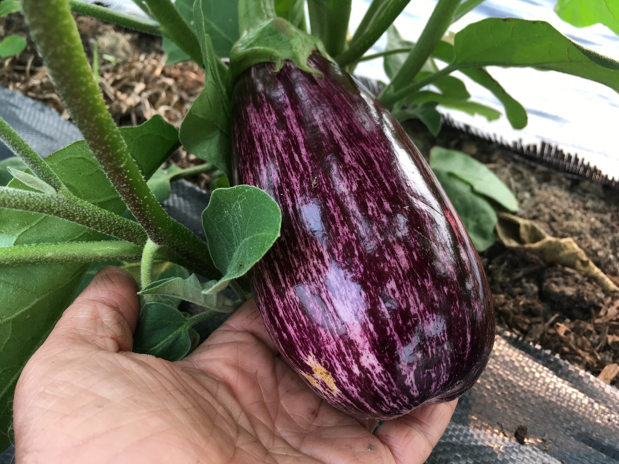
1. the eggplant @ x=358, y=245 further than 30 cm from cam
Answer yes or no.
no
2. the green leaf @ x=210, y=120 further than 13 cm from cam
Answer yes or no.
yes
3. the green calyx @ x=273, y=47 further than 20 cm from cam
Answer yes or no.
yes
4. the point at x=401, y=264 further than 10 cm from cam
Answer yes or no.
yes
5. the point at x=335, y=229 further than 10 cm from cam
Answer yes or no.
yes
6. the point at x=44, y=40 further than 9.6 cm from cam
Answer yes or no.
yes
